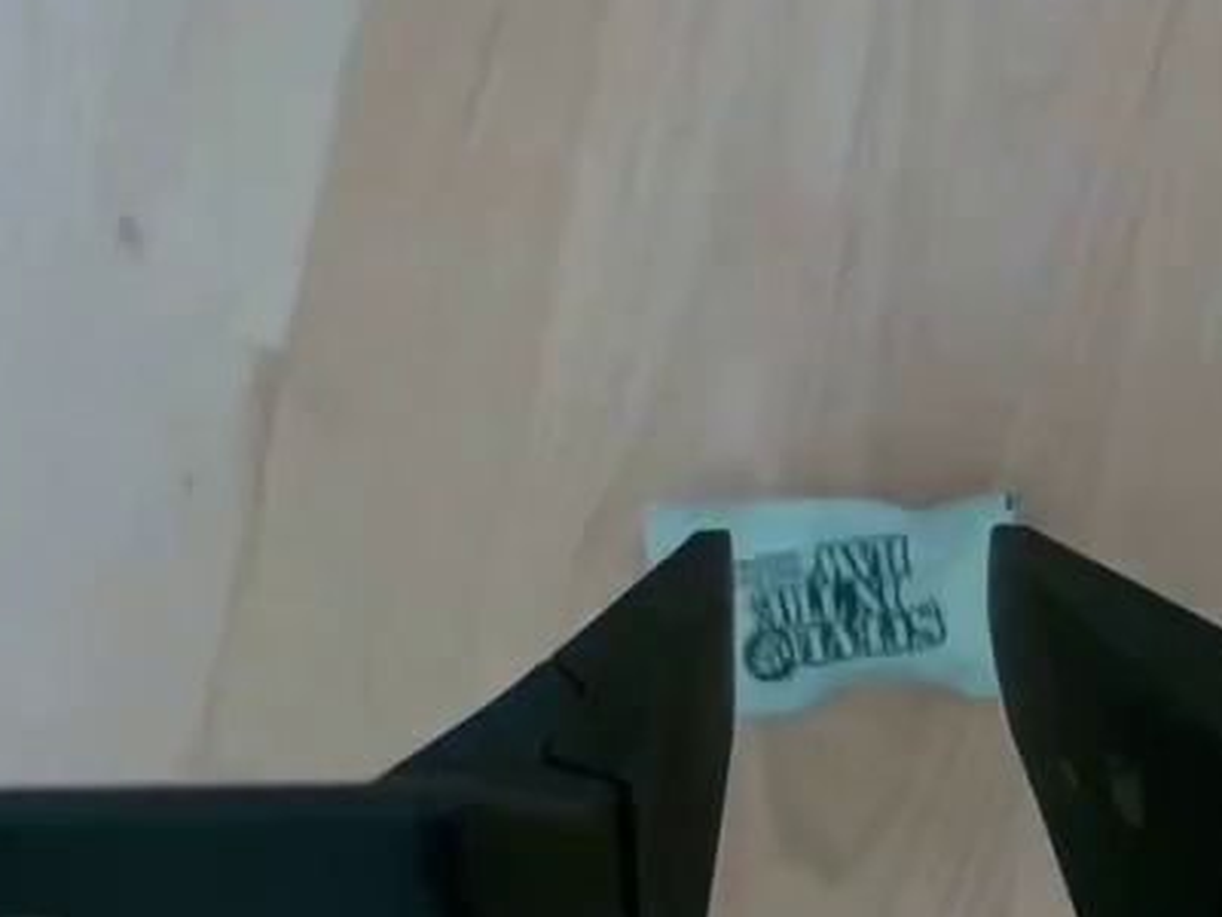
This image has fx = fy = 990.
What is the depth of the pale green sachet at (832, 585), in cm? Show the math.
Real size ≈ 3.0 cm
Opposite edges: (829, 501), (837, 687)
Size in the image = √((837 − 829)² + (687 − 501)²) = 186 px
Depth = focal length × real size ÷ size in the image = 990 × 3.0 ÷ 186 = 16.0 cm
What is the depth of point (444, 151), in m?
0.18
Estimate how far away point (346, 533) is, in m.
0.18
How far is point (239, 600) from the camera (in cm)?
17.9
